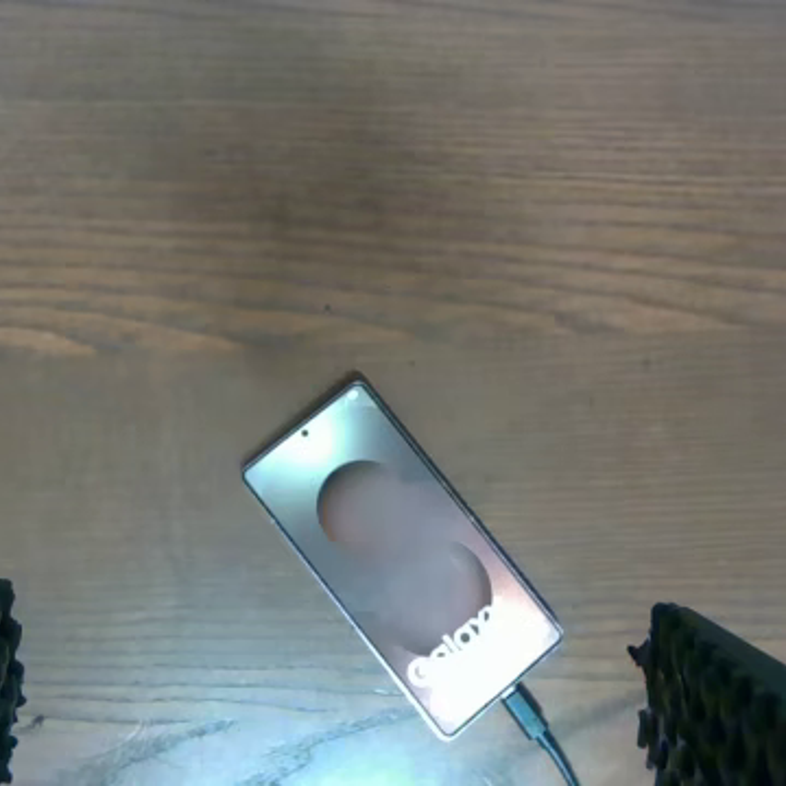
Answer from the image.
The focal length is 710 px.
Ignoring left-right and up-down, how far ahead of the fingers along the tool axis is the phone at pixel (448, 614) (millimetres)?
Roughly 192 millimetres.

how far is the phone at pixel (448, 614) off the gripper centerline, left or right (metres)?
0.049 metres right.

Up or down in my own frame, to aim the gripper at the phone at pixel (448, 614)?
Down.

